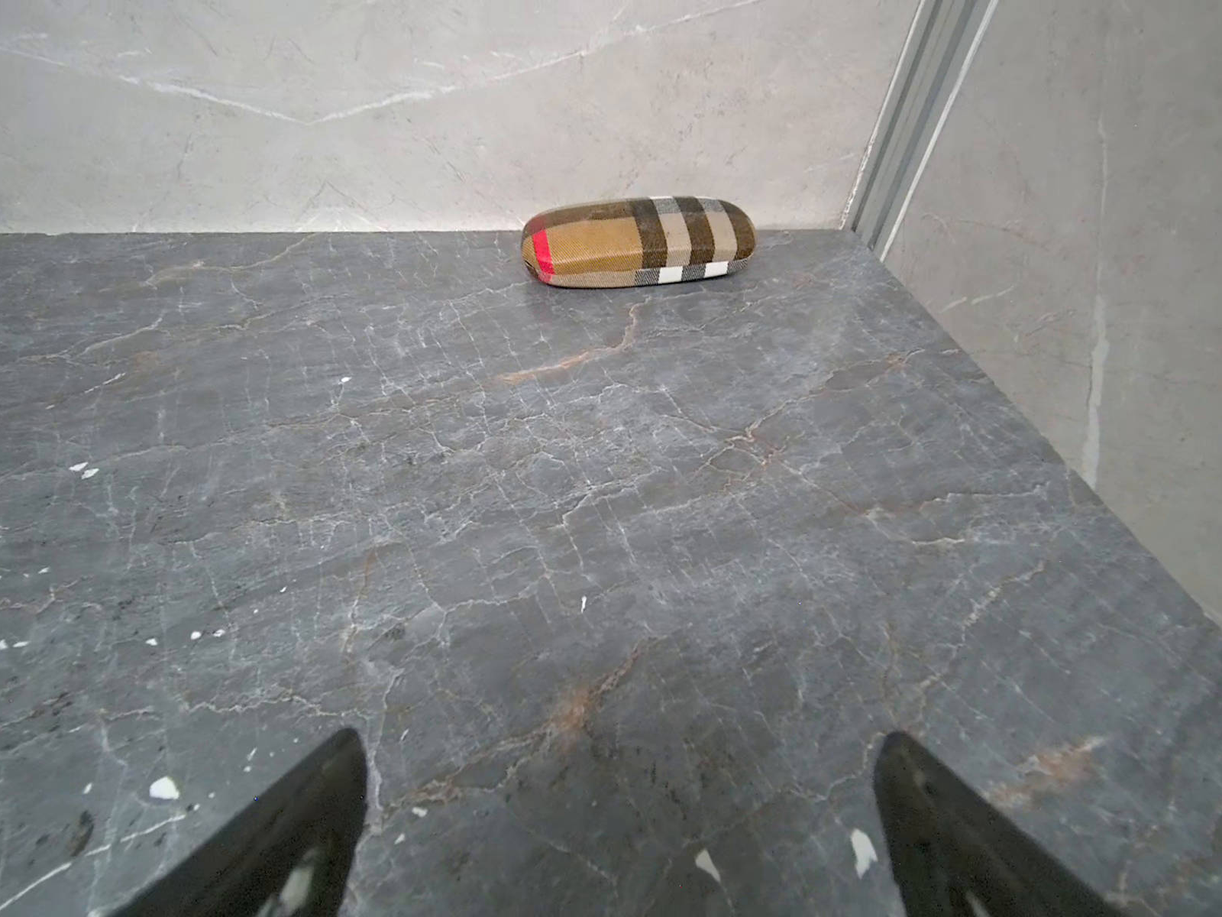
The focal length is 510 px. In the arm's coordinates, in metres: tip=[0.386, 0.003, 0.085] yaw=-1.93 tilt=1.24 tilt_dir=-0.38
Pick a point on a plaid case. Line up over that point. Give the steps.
Plaid case: pixel (643, 240)
Going straight down, the gripper lands at: (601, 844)
Error right in the image ≈ 0.017 m
Error up in the image ≈ 0.298 m
Image right, in the arm's axes = (cos(yaw), sin(yaw)) = (cos(-1.93), sin(-1.93)) = (-0.352, -0.936)
Image up, in the arm's axes = (-sin(yaw), cos(yaw)) = (0.936, -0.352)
Move = error right * image right + error up * image up = 0.017 * (-0.352, -0.936) + 0.298 * (0.936, -0.352) = (0.273, -0.121) m
New position = tip + move = (0.386, 0.003) + (0.273, -0.121) = (0.659, -0.118) m
Distance to move = sqrt(0.273^2 + (-0.121)^2) = 0.299 m
Lined up before moving (within 0.02 m)? 0.299 >= 0.02, so no
